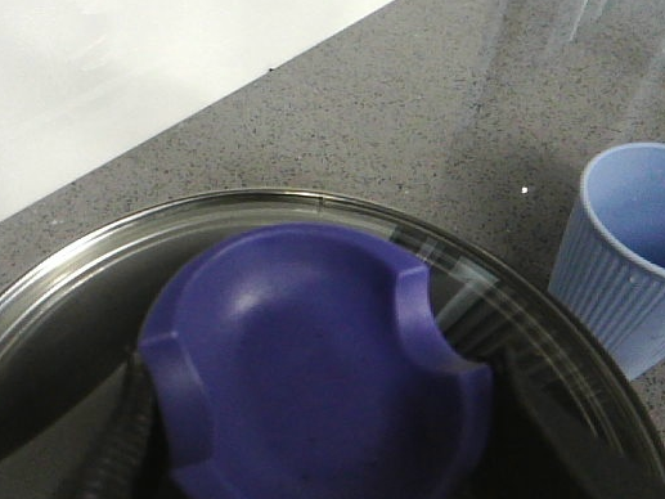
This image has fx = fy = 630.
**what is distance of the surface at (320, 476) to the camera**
Its depth is about 0.104 meters.

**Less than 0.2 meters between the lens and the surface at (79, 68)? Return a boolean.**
false

